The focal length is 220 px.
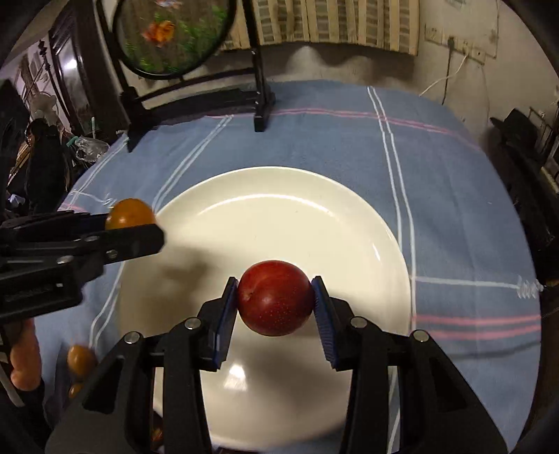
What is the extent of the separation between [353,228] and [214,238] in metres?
0.136

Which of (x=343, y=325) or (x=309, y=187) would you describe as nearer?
(x=343, y=325)

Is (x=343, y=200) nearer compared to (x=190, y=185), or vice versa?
(x=343, y=200)

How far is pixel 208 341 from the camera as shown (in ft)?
0.229

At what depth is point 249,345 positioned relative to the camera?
0.151 metres

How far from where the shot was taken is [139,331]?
0.488ft

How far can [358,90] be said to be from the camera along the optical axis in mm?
388

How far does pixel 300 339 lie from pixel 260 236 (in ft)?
0.338

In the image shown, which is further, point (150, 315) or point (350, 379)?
point (150, 315)

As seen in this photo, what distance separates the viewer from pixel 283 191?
219mm

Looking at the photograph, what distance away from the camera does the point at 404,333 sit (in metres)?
0.114

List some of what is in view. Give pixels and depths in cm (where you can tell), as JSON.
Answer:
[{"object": "red plum", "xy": [276, 297], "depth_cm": 9.9}, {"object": "orange fruit", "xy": [130, 218], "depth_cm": 10.5}, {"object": "round painted screen", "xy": [175, 35]}]

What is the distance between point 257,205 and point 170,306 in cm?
13.5

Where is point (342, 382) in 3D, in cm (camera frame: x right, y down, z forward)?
(4.8, 11.2, 12.0)

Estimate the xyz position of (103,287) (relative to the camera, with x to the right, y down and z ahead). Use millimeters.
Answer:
(-220, 75, 198)

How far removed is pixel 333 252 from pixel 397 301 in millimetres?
71

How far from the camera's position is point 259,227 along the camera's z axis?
0.696 feet

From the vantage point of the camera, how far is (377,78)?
0.705m
